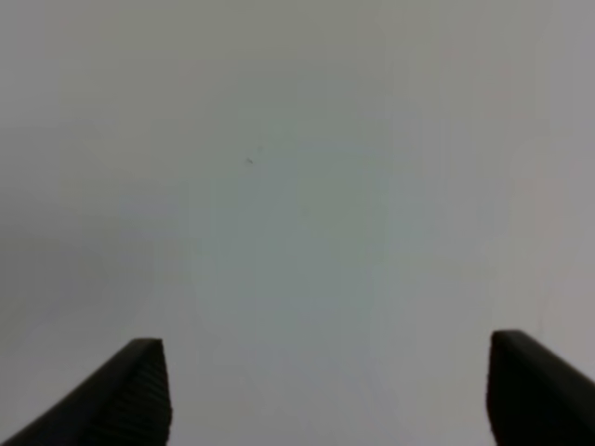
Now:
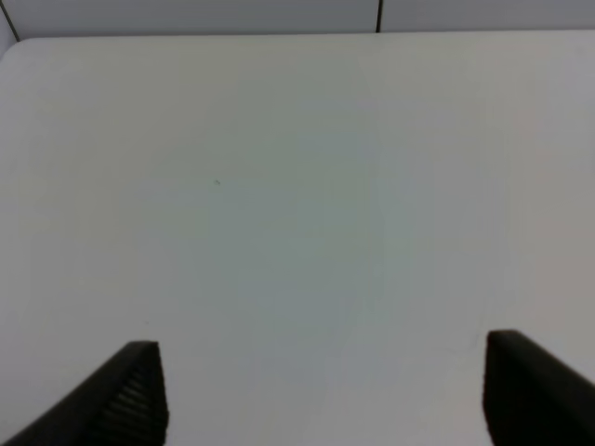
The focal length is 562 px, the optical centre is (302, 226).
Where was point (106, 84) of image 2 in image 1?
[74, 26]
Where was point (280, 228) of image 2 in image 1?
[313, 231]
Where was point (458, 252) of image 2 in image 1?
[525, 250]
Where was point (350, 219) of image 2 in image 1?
[394, 212]
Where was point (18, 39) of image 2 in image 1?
out of view
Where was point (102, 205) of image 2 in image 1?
[106, 218]
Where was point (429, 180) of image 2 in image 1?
[489, 144]
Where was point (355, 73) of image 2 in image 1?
out of view
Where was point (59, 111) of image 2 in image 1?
[27, 79]
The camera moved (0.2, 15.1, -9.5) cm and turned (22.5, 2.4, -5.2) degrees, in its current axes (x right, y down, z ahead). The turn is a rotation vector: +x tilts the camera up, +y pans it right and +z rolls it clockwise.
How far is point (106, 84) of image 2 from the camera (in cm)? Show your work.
Same point in image 1: (74, 26)
Lens distortion: small
With the camera's turn undone = (74, 26) rotated by (-22.5, -2.4, 5.2) degrees = (70, 233)
Disparity in y = 233 − 84 = 149 px
Pixels from centre = 233 − 226 = 7 px
Depth = (focal length × move down − pixels from centre × move ahead) ÷ disparity = (562 × 15.1 − 7 × (-9.5)) ÷ 149 = (8486.2 − (-66.5)) ÷ 149 = 8552.7 ÷ 149 = 57.4 cm
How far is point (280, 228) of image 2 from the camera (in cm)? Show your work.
Same point in image 1: (313, 231)
Lens distortion: small
With the camera's turn undone = (313, 231) rotated by (-22.5, -2.4, 5.2) degrees = (278, 464)
Disparity in y = 464 − 228 = 236 px
Pixels from centre = 464 − 226 = 238 px
Depth = (focal length × move down − pixels from centre × move ahead) ÷ disparity = (562 × 15.1 − 238 × (-9.5)) ÷ 236 = (8486.2 − (-2261)) ÷ 236 = 10747.2 ÷ 236 = 45.5 cm
